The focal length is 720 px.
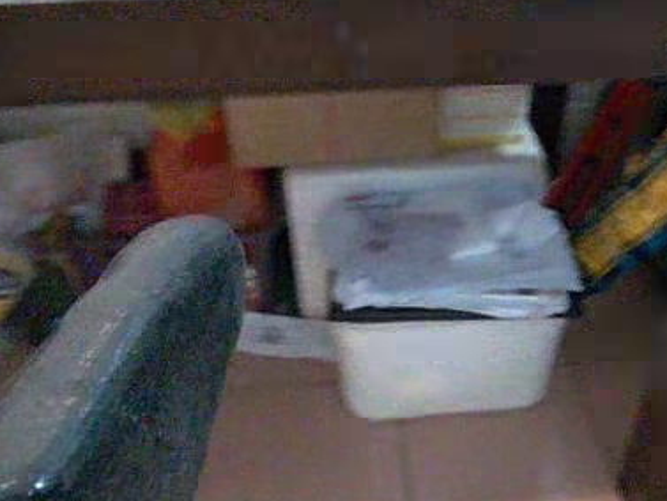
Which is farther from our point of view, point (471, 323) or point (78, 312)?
point (471, 323)

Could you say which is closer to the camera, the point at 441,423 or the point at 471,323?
the point at 471,323

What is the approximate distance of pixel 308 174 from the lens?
3.391 feet

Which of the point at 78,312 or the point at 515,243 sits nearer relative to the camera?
the point at 78,312

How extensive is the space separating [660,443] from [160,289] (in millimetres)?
832

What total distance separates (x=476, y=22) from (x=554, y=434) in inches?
27.52

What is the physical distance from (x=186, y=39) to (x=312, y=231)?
609 mm

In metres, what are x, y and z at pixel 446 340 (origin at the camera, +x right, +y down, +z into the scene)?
(0.146, 0.115, 0.917)

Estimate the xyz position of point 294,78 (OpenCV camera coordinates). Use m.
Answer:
(-0.026, -0.117, 0.495)

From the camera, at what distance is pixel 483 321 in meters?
0.890

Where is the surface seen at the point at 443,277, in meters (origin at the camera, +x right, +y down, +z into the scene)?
(0.137, 0.033, 0.887)

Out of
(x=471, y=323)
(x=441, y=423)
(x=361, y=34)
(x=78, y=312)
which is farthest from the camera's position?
(x=441, y=423)

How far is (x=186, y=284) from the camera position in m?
0.082

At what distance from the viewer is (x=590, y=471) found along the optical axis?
37.03 inches

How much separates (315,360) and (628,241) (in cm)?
50.7

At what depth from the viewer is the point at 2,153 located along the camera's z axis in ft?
3.566

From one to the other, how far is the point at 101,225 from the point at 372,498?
0.560m

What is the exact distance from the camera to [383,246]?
0.929 metres

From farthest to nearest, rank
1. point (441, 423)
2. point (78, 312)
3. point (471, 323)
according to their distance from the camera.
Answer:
point (441, 423) > point (471, 323) > point (78, 312)

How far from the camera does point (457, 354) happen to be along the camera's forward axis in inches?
36.89

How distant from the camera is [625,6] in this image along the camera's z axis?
46.3 centimetres

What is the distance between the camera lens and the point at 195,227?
0.308 ft

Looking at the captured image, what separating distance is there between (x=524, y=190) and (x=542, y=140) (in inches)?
10.45
